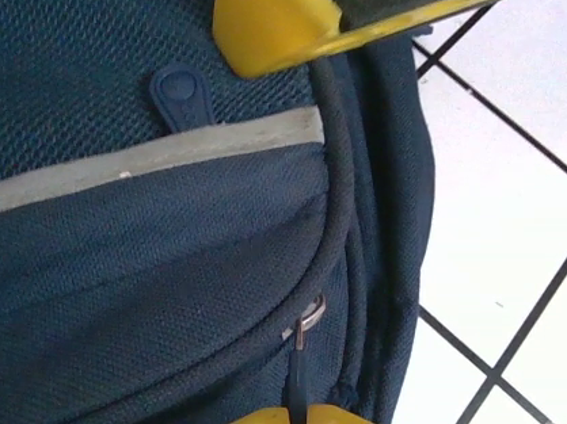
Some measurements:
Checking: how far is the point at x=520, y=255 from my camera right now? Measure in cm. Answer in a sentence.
From the lens, the point at x=520, y=255 is about 22 cm away.
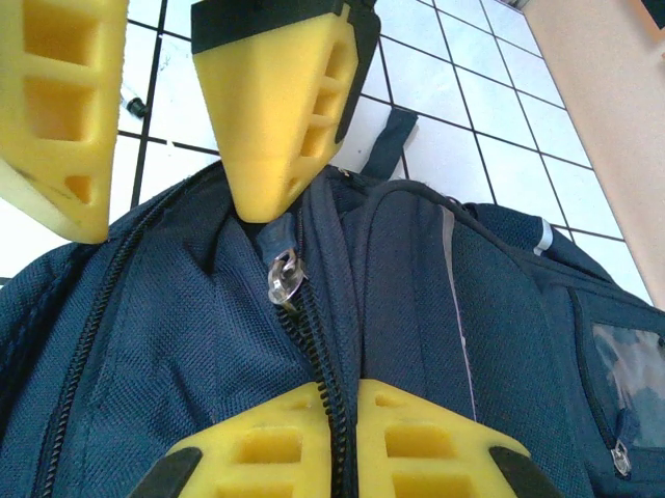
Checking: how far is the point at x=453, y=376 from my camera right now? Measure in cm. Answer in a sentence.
From the lens, the point at x=453, y=376 is about 13 cm away.
